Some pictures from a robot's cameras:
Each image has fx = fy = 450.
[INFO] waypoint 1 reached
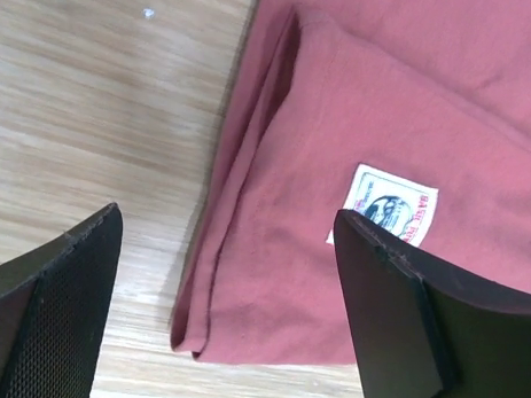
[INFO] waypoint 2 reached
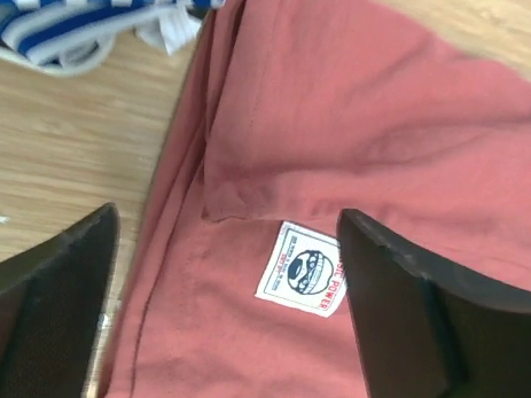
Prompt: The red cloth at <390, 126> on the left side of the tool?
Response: no

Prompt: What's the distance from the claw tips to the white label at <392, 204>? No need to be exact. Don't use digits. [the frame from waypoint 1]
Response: ninety-seven millimetres

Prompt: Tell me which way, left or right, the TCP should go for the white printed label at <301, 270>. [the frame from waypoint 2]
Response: right

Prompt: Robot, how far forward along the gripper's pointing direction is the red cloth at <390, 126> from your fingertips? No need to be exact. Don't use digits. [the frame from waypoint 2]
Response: eighty-five millimetres

